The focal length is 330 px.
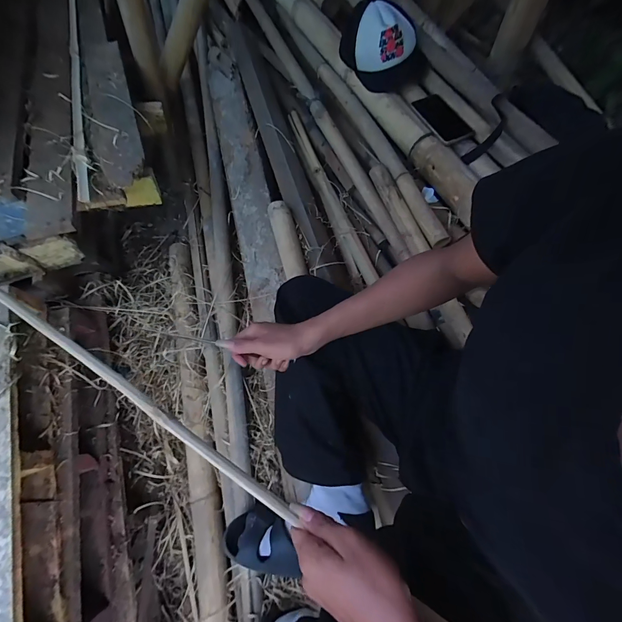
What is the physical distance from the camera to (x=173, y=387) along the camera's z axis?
34.58 inches

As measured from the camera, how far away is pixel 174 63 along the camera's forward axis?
3.341ft

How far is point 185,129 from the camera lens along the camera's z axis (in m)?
0.99

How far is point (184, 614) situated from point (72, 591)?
286mm

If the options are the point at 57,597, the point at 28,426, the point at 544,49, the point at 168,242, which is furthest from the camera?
the point at 168,242

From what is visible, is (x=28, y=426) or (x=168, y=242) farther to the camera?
(x=168, y=242)

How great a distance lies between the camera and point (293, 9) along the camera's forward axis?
1007 mm

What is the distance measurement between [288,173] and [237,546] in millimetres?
793

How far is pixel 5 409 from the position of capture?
578 mm

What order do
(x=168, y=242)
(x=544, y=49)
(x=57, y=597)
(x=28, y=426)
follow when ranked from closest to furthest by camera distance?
(x=57, y=597) → (x=28, y=426) → (x=544, y=49) → (x=168, y=242)

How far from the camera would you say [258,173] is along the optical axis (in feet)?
2.79

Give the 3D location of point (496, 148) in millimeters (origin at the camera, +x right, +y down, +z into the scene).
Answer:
(398, -350, 693)

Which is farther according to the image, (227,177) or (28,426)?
(227,177)

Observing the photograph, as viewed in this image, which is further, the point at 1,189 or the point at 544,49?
the point at 544,49

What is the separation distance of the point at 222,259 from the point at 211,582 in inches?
28.40

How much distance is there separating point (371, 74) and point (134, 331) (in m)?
0.94

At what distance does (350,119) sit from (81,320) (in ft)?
2.88

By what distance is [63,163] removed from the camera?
2.040 ft

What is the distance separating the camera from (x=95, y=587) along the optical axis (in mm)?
654

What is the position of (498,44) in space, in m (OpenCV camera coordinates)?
(0.495, -0.706, 0.845)

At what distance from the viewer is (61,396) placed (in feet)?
2.29

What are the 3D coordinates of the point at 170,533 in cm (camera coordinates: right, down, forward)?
(-34.2, 53.9, 80.4)

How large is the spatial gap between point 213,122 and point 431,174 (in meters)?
0.65
